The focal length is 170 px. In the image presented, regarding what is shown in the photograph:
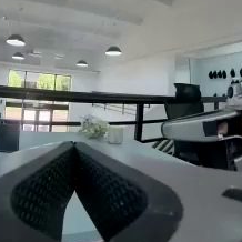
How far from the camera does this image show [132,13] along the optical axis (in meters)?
5.122

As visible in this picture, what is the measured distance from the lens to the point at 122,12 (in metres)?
5.023

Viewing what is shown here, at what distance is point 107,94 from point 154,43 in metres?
4.872

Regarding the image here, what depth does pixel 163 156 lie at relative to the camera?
89.5 cm

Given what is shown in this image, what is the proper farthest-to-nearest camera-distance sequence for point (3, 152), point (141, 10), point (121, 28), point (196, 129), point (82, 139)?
point (121, 28), point (141, 10), point (82, 139), point (3, 152), point (196, 129)

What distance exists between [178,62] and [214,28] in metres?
1.936

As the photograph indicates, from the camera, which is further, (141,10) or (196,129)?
(141,10)

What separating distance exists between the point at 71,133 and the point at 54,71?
226.32 inches

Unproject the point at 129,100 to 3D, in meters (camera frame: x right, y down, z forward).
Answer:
(0.076, -0.178, 1.529)

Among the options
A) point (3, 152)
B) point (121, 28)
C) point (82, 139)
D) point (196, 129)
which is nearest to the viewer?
point (196, 129)

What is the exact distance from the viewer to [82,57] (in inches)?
258.22

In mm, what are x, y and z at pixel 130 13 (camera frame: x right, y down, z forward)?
(506, -3628, 5118)

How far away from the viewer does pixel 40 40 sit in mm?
5699

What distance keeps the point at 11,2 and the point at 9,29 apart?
1561 mm

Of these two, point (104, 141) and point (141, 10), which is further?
point (141, 10)

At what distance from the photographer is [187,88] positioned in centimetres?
163.1

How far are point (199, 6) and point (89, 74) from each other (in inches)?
193.54

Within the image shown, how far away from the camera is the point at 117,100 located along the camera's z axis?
4.825ft

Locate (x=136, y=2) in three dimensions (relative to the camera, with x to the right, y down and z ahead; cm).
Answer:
(65.5, -351.9, 438.0)

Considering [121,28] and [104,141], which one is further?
[121,28]

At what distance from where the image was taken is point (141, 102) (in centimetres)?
160.7

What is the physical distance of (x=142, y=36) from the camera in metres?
5.697

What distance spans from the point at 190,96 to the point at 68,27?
17.761 ft
